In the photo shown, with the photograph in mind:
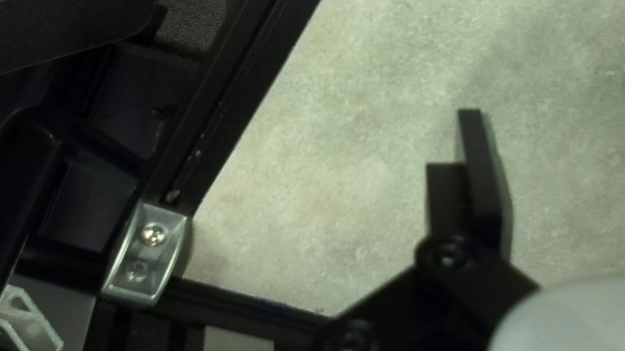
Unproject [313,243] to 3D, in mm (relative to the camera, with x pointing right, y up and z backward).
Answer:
(1, -26, -266)

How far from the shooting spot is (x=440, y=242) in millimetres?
109

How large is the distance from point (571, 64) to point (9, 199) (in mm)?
250

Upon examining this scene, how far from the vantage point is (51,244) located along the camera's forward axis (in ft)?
0.824

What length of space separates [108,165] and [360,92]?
19.5 cm

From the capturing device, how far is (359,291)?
286mm

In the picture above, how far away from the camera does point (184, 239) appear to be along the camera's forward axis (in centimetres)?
25.5

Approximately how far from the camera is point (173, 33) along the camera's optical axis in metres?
1.175

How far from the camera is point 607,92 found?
0.232m

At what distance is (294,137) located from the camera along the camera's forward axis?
234mm

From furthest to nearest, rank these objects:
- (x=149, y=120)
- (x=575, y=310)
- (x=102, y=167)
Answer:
(x=149, y=120) > (x=102, y=167) > (x=575, y=310)

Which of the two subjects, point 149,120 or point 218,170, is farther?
point 149,120

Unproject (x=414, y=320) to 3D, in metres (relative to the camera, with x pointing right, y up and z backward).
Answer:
(0.016, -0.022, -0.102)

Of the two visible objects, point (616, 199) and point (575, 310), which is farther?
point (616, 199)

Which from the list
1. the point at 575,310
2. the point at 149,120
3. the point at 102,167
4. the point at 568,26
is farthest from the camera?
the point at 149,120

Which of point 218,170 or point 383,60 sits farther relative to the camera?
point 218,170

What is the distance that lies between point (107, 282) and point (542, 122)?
165 millimetres

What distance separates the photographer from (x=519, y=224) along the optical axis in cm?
27.0

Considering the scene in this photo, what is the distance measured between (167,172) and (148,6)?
0.556 feet

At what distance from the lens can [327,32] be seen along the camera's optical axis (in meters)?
0.210

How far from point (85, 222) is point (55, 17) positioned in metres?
0.114

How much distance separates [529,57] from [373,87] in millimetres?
56

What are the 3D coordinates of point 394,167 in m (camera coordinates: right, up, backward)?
(0.031, 0.003, -0.246)
